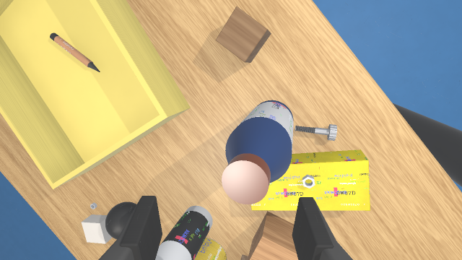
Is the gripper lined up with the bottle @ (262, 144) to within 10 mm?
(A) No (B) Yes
A
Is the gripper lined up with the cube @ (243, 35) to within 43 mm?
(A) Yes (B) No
B
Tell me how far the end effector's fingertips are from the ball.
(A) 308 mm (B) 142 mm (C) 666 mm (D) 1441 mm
A
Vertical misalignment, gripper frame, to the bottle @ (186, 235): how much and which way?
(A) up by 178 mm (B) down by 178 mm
B
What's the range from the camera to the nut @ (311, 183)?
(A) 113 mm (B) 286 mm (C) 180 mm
B
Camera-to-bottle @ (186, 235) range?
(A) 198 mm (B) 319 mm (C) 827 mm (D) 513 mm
B
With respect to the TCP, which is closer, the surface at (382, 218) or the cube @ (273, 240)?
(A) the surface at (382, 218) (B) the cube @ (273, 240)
B
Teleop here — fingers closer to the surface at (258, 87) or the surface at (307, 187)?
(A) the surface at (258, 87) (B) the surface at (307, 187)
B
